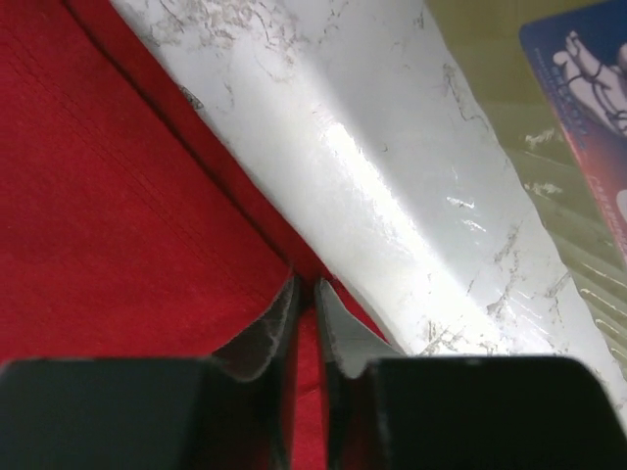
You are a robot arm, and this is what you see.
Q: How much greater is the camera distance to the thin slit near (304, 284) than to pixel (329, 310) in mm?
A: 41 millimetres
Q: How much greater is the camera distance to pixel (74, 95) than to pixel (198, 446) in mm?
A: 87 millimetres
Q: How much greater is the camera distance to pixel (381, 71) than to pixel (121, 448) in mm?
A: 102 millimetres
Q: What's the depth to pixel (387, 90) in mm?
A: 133 millimetres
Q: depth from camera for pixel (258, 75)
Give it in mm.
A: 128 millimetres
